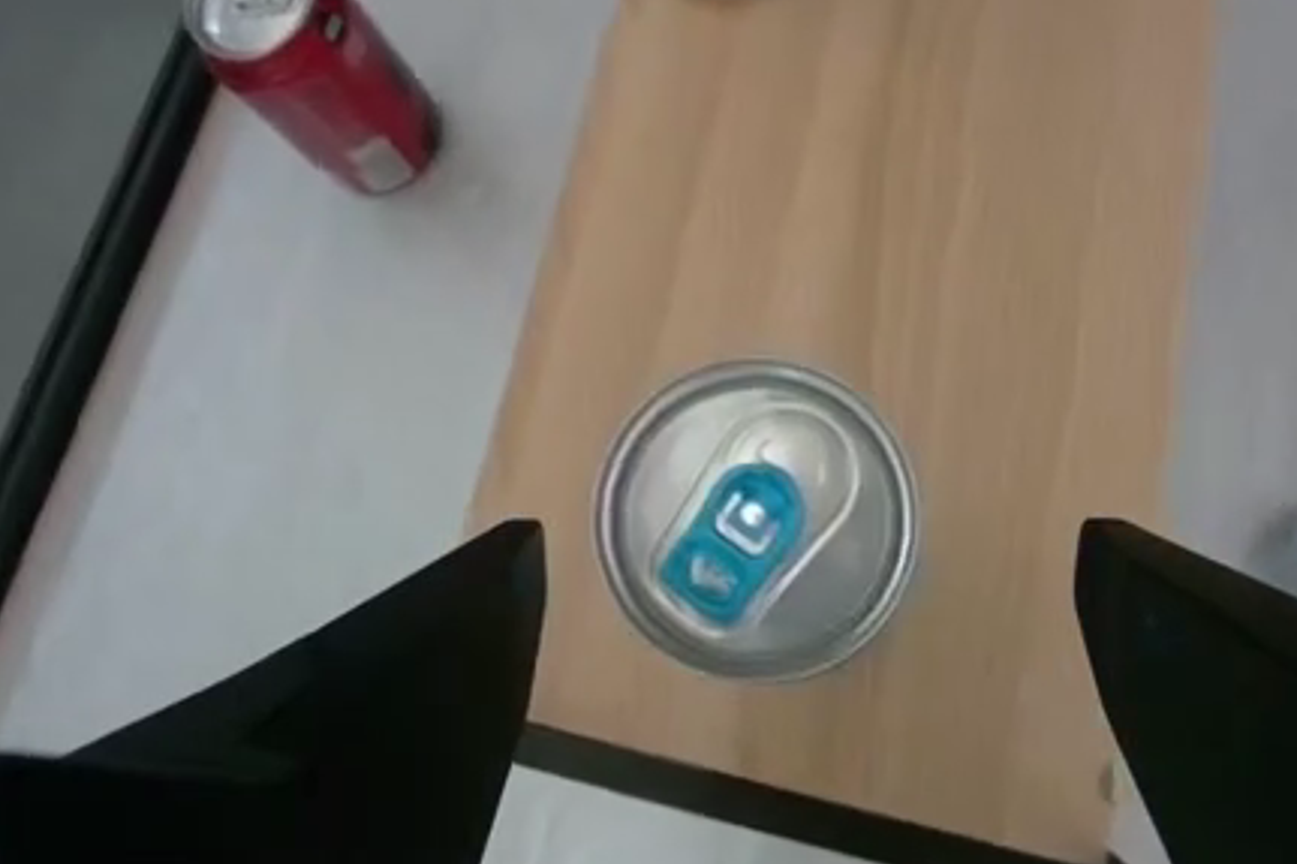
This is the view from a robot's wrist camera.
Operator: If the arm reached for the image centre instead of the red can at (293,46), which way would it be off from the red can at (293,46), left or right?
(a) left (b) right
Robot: b
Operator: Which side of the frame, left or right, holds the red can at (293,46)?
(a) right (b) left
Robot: b
